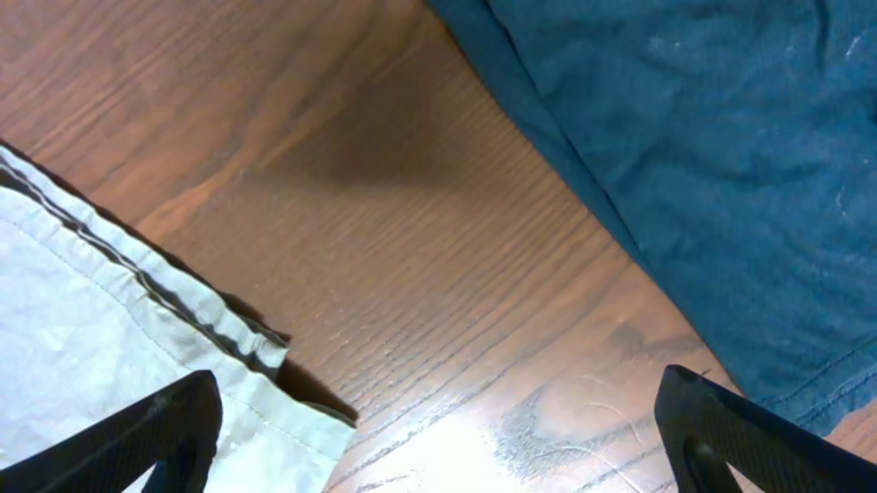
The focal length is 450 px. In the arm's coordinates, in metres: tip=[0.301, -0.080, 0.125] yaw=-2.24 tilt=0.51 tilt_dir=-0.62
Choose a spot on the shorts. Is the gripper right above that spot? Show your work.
Shorts: pixel (124, 358)
Where the gripper would land: (443, 332)
Gap right in the image ≈ -0.170 m
Gap up in the image ≈ -0.016 m
Image right, in the arm's axes = (cos(yaw), sin(yaw)) = (cos(-2.24), sin(-2.24)) = (-0.620, -0.784)
Image up, in the arm's axes = (-sin(yaw), cos(yaw)) = (0.784, -0.620)
Move = gap right · image right + gap up · image up = -0.170 · (-0.620, -0.784) + (-0.016) · (0.784, -0.620) = (0.093, 0.143) m
New position = tip + move = (0.301, -0.080) + (0.093, 0.143) = (0.394, 0.063) m
Length of the move = √(0.093² + 0.143²) = 0.171 m
Lined up (within 0.02 m)? 0.171 ≥ 0.02, so no
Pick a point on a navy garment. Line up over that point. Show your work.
Navy garment: pixel (713, 151)
Where the gripper would land: (443, 332)
Gap right in the image ≈ 0.140 m
Gap up in the image ≈ 0.094 m
Image right, in the arm's axes = (cos(yaw), sin(yaw)) = (cos(-2.24), sin(-2.24)) = (-0.620, -0.784)
Image up, in the arm's axes = (-sin(yaw), cos(yaw)) = (0.784, -0.620)
Move = gap right · image right + gap up · image up = 0.140 · (-0.620, -0.784) + 0.094 · (0.784, -0.620) = (-0.013, -0.168) m
New position = tip + move = (0.301, -0.080) + (-0.013, -0.168) = (0.288, -0.248) m
Length of the move = √((-0.013)² + (-0.168)²) = 0.169 m
Lined up before the move (within 0.02 m)? 0.169 ≥ 0.02, so no
